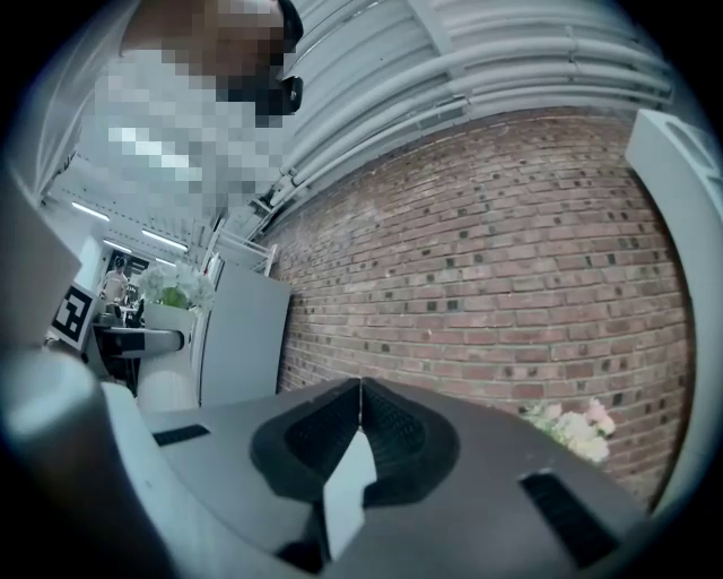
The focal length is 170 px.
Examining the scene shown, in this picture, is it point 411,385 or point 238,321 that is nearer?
point 411,385

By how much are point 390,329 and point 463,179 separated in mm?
825

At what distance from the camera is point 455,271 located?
62.4 cm

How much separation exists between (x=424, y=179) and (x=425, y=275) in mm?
593

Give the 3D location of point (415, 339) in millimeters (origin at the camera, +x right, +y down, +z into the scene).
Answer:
(209, 201, 648)

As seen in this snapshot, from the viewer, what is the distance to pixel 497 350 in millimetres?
462

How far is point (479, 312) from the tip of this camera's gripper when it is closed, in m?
0.60

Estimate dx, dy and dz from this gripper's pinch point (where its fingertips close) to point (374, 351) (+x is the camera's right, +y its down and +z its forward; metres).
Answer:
(0.060, 0.225, 0.633)

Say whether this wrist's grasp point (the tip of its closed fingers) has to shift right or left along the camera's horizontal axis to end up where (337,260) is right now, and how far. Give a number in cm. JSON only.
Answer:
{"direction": "left", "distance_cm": 15.6}

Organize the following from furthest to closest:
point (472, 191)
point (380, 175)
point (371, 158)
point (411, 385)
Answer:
point (371, 158) → point (380, 175) → point (472, 191) → point (411, 385)

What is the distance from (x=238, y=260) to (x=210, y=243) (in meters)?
0.60

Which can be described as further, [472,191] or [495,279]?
[472,191]

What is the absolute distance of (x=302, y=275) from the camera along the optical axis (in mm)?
1287

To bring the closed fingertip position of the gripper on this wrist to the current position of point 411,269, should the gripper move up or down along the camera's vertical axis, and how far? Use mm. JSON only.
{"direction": "up", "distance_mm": 141}

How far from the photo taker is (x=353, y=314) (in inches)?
34.38

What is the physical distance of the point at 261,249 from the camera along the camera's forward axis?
1.57 metres

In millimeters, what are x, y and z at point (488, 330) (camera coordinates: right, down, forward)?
(430, 142, 497)

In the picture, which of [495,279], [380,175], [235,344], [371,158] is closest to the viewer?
[495,279]

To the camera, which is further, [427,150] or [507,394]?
[427,150]

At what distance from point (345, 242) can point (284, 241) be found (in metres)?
1.02

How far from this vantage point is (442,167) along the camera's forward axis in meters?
0.79

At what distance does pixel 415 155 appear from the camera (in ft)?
3.10

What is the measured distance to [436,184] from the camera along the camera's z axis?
0.79m

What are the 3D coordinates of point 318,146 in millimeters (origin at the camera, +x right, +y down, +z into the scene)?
(-363, -1163, 1126)

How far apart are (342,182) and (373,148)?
390 millimetres

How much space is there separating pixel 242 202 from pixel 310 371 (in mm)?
2192

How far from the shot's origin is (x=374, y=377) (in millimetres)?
698
